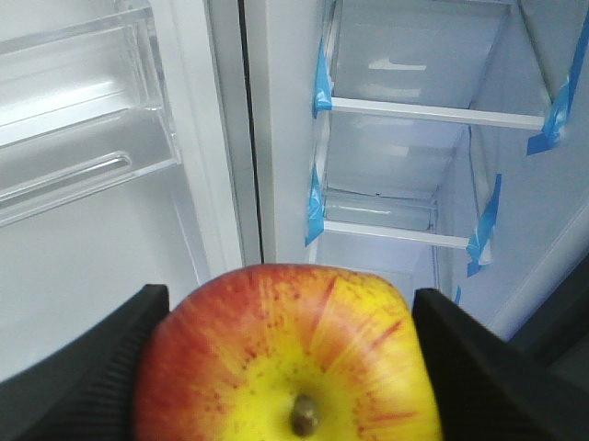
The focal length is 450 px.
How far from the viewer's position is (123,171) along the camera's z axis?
9.46 inches

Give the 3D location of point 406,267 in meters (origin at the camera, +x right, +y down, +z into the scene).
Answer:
(0.308, 0.170, 1.245)

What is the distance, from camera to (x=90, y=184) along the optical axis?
23.5 cm

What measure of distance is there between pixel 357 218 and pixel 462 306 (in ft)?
1.250

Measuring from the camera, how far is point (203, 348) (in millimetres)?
90

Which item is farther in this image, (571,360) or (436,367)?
(571,360)

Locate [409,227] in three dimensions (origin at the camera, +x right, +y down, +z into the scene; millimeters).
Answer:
(294, 54, 1149)

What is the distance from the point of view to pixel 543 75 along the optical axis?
629 mm

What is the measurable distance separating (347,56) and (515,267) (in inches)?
20.31

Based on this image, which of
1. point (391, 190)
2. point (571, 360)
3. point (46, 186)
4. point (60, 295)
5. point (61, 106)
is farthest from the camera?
point (391, 190)

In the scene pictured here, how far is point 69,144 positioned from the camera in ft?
0.820

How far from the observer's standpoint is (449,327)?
93mm

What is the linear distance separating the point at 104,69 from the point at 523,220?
0.574 m

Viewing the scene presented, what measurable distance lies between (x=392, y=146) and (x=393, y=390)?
3.324 ft

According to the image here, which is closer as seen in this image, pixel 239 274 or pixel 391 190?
pixel 239 274

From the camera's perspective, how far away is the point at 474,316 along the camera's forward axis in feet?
2.591

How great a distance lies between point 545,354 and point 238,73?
0.563 metres

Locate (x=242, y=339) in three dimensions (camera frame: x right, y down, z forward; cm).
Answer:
(-1.0, 2.6, 9.0)

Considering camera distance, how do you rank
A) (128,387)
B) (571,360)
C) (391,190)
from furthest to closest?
(391,190) > (571,360) > (128,387)

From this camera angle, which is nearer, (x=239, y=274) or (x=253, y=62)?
(x=239, y=274)

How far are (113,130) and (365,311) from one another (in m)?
0.210

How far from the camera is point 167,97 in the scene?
0.863 ft

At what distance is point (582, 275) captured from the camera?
0.531m
